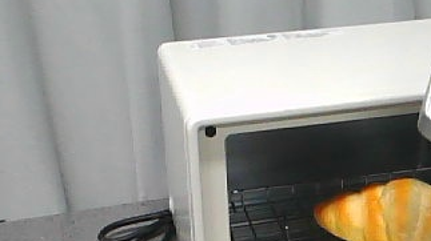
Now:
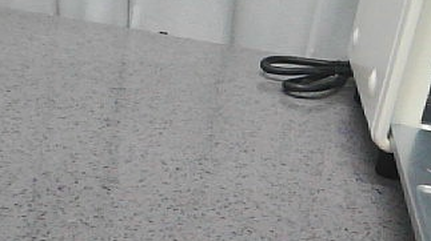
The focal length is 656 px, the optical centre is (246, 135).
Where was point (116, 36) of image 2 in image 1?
out of view
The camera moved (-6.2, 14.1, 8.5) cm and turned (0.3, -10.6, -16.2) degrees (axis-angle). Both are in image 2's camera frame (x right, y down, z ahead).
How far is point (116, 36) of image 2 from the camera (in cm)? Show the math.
Match in image 1: out of view, so can't triangulate
Estimated depth ≈ 62.8 cm
